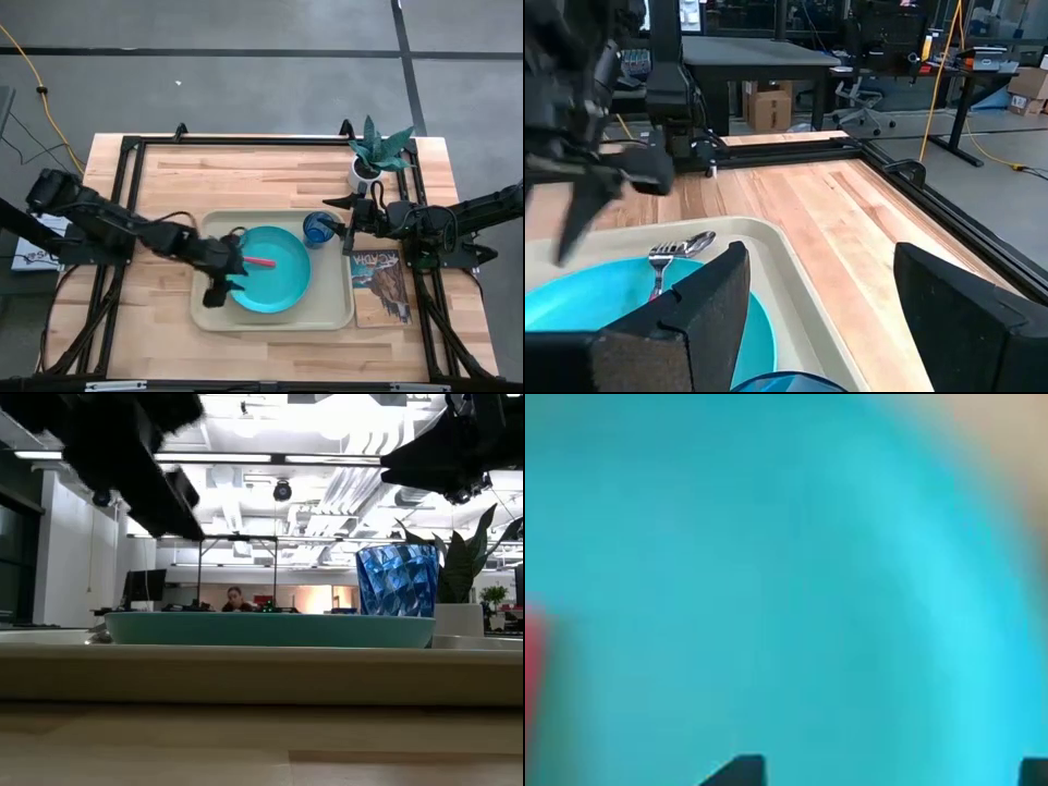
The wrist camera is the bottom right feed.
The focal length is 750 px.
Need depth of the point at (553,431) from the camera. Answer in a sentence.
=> The depth of the point at (553,431) is 24.2 cm.
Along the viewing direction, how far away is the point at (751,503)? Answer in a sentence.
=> The point at (751,503) appears at a camera distance of 24.0 cm.
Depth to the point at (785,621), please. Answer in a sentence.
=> Along the camera's viewing axis, the point at (785,621) is 22.3 cm out.
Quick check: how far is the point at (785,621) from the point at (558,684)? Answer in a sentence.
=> Taking depth into account, the point at (785,621) and the point at (558,684) are 6.7 cm apart.
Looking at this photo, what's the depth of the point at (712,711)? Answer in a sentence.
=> The distance between the camera and the point at (712,711) comes out to 21.0 cm.
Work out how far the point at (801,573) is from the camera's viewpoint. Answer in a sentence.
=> Measured from the camera, the point at (801,573) is 23.0 cm away.
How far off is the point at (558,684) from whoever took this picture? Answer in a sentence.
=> The point at (558,684) is at a depth of 21.1 cm.
